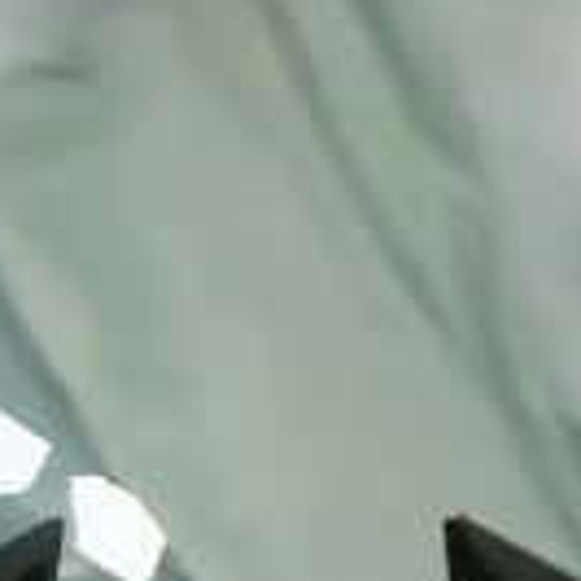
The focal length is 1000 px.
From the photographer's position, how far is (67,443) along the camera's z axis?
44.2 centimetres

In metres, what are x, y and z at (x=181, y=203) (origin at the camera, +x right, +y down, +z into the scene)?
(-0.043, -0.034, 0.393)

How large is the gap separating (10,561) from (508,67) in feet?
0.748

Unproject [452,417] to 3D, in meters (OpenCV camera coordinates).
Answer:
(0.057, 0.045, 0.357)

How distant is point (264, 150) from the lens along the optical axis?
37.1 cm

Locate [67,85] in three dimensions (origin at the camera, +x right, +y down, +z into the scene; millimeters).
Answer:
(-91, -83, 409)

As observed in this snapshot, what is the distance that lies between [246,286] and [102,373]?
84 millimetres

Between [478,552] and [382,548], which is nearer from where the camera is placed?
[478,552]

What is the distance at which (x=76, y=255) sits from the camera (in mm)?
422

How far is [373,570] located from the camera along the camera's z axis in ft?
1.256

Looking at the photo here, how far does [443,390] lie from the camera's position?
0.357 metres

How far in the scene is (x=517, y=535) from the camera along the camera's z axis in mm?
354

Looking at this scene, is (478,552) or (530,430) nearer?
(478,552)

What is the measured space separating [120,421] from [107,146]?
11.7 centimetres

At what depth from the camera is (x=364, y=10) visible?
34.3 centimetres

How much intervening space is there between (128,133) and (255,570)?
0.185 metres

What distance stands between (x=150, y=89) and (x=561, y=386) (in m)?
0.189

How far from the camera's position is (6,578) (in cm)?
15.8

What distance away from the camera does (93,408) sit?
0.432 m

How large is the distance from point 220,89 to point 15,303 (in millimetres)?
142
